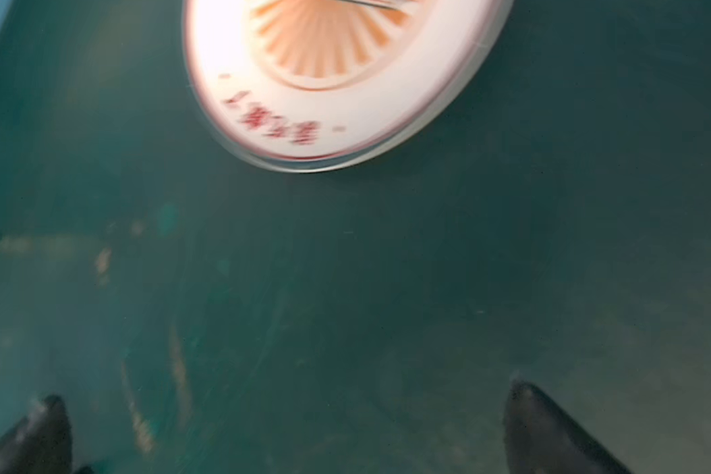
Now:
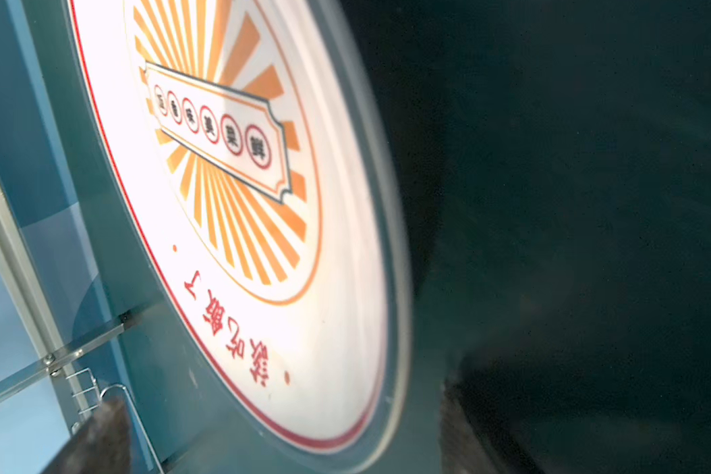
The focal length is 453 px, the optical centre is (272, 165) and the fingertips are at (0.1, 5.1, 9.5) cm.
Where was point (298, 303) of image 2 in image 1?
[376, 74]
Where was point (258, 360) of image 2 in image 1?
[303, 132]
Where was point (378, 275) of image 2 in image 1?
[474, 17]
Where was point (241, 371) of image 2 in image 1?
[281, 144]
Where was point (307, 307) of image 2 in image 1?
[384, 73]
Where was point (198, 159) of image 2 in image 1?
out of view
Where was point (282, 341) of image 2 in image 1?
[341, 110]
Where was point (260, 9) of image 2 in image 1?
out of view
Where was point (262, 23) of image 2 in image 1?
out of view
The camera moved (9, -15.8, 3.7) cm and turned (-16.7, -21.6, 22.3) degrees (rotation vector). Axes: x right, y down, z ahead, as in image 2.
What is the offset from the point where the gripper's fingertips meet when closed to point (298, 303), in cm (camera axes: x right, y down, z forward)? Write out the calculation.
Match in image 1: (376, 74)
Lens distortion: small
Corrected for the turn = (376, 74) rotated by (16.7, 21.6, -22.3) degrees = (519, -191)
Disparity in y = -191 - 303 = -494 px
Pixels from centre = -191 - 165 = -356 px
Depth = (focal length × move down - pixels from centre × move ahead) / disparity = (453 × (-15.8) - (-356) × 3.7) / (-494) = (-7157.4 - (-1317.2)) / (-494) = -5840.2 / (-494) = 11.8 cm
Right of the camera ≈ 0.7 cm
Down from the camera ≈ 3.4 cm
Offset = (right, down, depth) - fingertips = (0.7, 3.4, 11.8) - (0.1, 5.1, 9.5) = (0.6, -1.7, 2.3) cm
Between the fingers? no
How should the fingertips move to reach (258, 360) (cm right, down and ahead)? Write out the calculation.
Match in image 1: (303, 132)
Lens distortion: small
Corrected for the turn = (303, 132) rotated by (16.7, 21.6, -22.3) degrees = (447, -65)
Disparity in y = -65 - 360 = -425 px
Pixels from centre = -65 - 165 = -230 px
Depth = (focal length × move down - pixels from centre × move ahead) / disparity = (453 × (-15.8) - (-230) × 3.7) / (-425) = (-7157.4 - (-851)) / (-425) = -6306.4 / (-425) = 14.8 cm
Right of the camera ≈ -0.5 cm
Down from the camera ≈ 5.9 cm
Offset = (right, down, depth) - fingertips = (-0.5, 5.9, 14.8) - (0.1, 5.1, 9.5) = (-0.6, 0.8, 5.3) cm
Between the fingers? no
